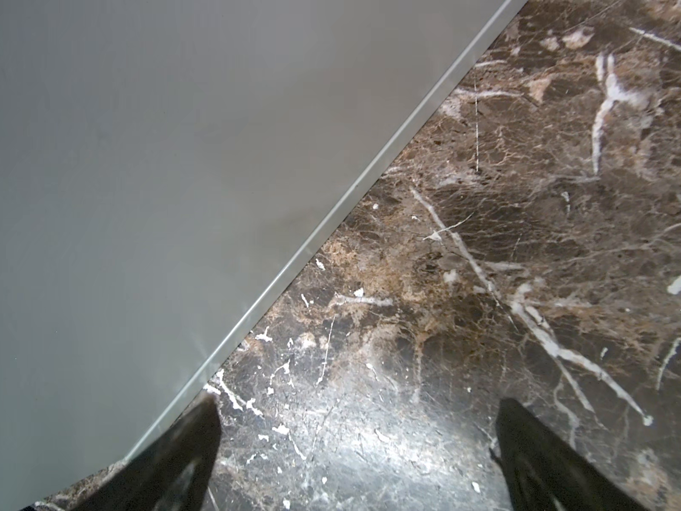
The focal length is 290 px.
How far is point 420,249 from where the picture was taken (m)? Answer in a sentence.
Point 420,249 sits 0.188 meters from the camera.

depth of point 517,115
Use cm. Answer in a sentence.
Point 517,115 is at a depth of 17.7 centimeters.

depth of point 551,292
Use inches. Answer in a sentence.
The depth of point 551,292 is 6.3 inches.

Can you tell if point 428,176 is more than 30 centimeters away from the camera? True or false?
False.

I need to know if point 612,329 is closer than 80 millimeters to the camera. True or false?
False.

